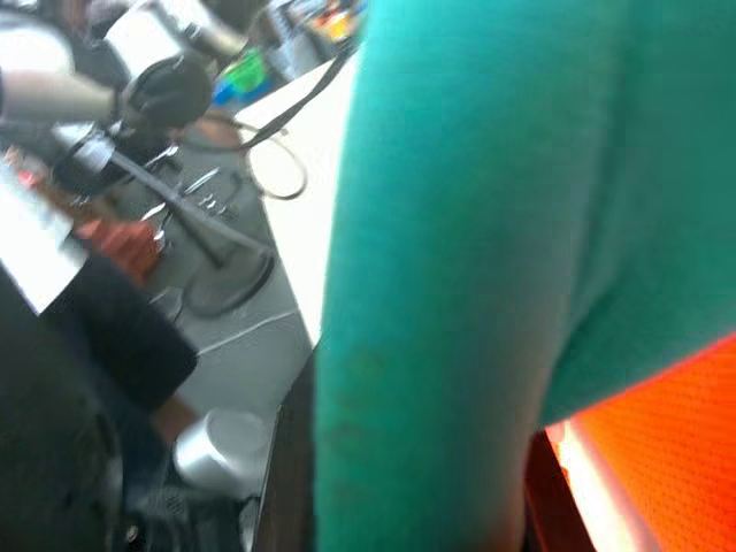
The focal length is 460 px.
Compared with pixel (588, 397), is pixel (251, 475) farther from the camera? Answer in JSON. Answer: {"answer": true}
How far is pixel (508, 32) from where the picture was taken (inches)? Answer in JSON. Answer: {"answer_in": 2.0}
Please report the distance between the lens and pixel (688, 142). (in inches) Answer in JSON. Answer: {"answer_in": 2.4}
